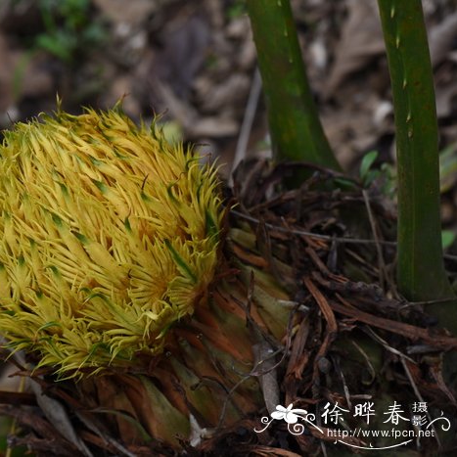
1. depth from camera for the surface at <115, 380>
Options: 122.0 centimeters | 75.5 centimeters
75.5 centimeters
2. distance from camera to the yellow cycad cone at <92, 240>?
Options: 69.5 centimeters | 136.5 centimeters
69.5 centimeters
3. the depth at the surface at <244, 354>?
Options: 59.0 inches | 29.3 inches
29.3 inches
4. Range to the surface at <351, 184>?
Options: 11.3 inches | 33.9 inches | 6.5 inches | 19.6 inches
33.9 inches
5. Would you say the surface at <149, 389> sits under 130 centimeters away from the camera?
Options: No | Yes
Yes
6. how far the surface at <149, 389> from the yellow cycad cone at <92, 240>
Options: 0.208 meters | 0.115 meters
0.115 meters
